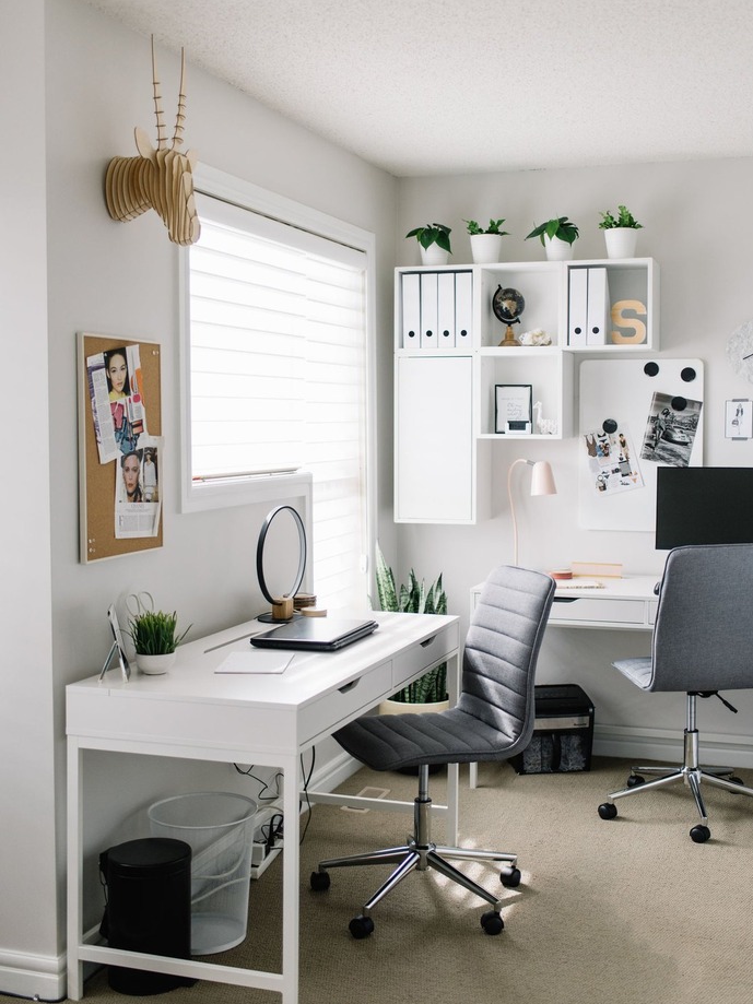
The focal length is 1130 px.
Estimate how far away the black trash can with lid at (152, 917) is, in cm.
279.5
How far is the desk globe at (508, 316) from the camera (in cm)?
488.3
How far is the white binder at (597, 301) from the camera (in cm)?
460.9
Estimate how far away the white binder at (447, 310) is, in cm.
482.4
